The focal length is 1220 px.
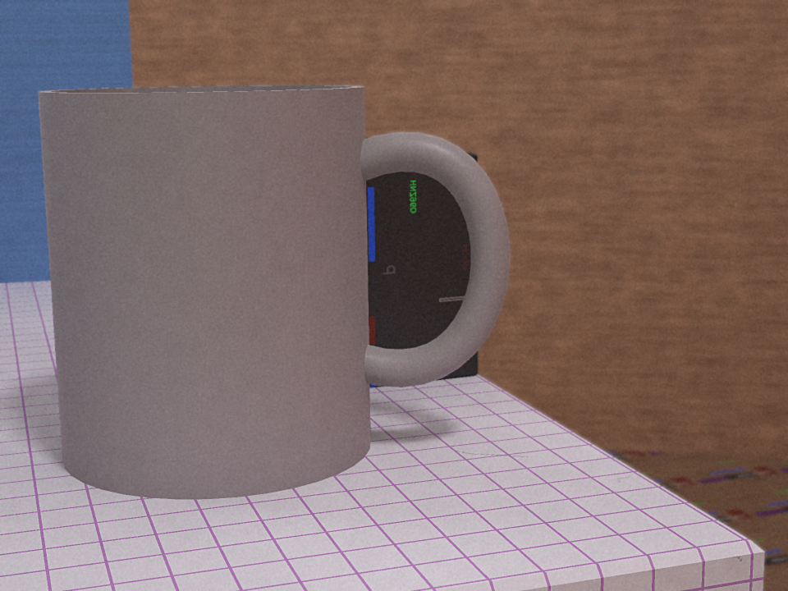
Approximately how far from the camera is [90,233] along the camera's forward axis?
28.3 cm

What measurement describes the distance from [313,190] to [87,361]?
0.222 ft

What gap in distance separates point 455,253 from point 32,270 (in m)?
0.274

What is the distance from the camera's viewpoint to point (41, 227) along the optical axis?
0.580m

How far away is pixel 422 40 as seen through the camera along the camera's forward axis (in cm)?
311.4

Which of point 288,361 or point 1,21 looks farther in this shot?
point 1,21

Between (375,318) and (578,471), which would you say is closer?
(578,471)

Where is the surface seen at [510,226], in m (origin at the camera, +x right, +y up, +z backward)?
(0.299, 0.176, -3.154)

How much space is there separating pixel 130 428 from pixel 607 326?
292.4 centimetres

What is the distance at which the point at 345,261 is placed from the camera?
0.980 ft

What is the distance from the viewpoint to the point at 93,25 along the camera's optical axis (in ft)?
1.869

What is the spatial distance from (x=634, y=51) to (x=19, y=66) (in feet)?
8.548

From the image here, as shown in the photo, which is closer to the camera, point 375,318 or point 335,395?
point 335,395

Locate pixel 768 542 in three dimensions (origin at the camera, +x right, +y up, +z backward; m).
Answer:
(0.789, -0.521, -2.577)

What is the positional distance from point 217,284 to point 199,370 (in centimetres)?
2.1

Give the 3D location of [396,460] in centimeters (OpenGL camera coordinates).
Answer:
(0.1, -4.2, -31.4)

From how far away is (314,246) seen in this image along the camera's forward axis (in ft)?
0.947

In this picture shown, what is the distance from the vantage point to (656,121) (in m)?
3.027

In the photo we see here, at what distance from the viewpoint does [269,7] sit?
3183 mm

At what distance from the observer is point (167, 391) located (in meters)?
0.283

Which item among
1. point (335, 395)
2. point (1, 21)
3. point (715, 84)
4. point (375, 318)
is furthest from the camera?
point (715, 84)

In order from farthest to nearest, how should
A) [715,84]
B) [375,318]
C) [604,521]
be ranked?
[715,84] → [375,318] → [604,521]
